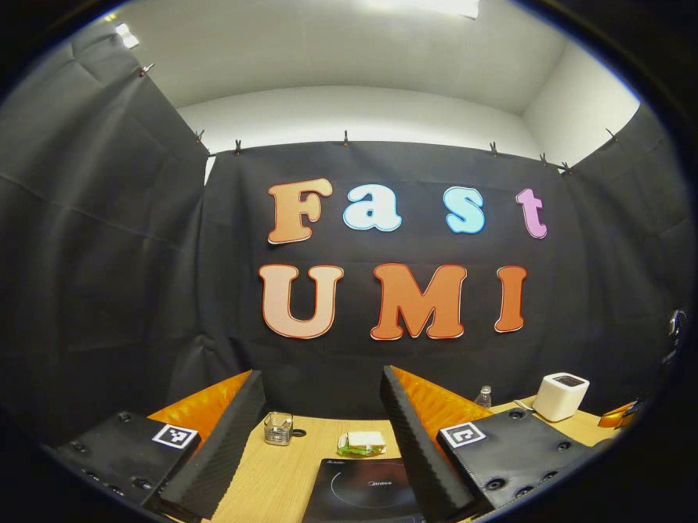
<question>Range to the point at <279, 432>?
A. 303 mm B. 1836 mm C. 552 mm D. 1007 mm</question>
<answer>C. 552 mm</answer>
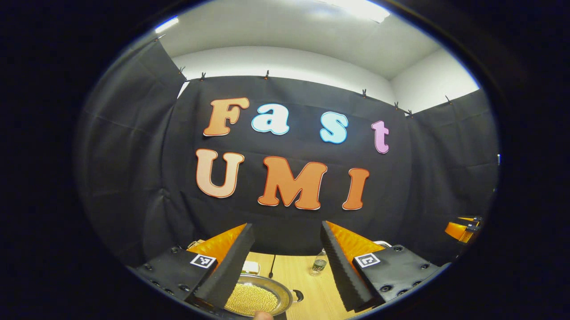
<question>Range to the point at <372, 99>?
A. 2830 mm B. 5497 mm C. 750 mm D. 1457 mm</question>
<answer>C. 750 mm</answer>
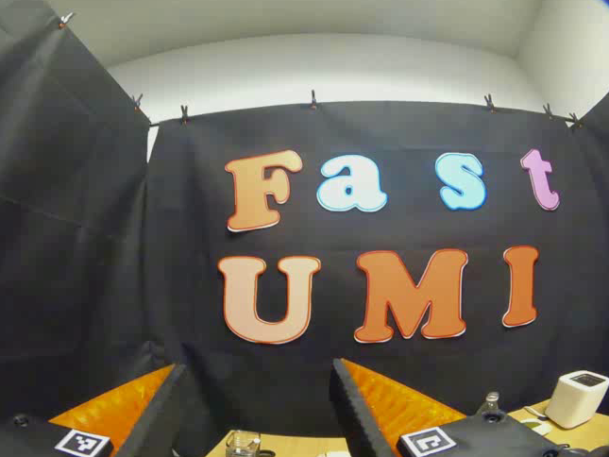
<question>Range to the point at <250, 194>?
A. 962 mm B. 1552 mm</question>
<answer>A. 962 mm</answer>
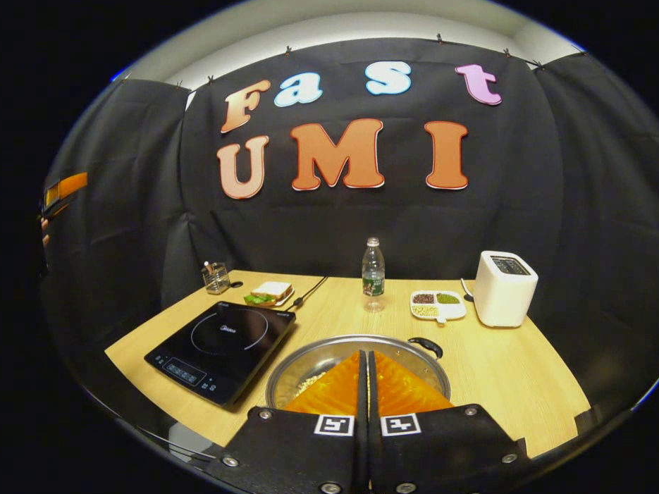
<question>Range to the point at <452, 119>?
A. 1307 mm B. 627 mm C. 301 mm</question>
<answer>B. 627 mm</answer>
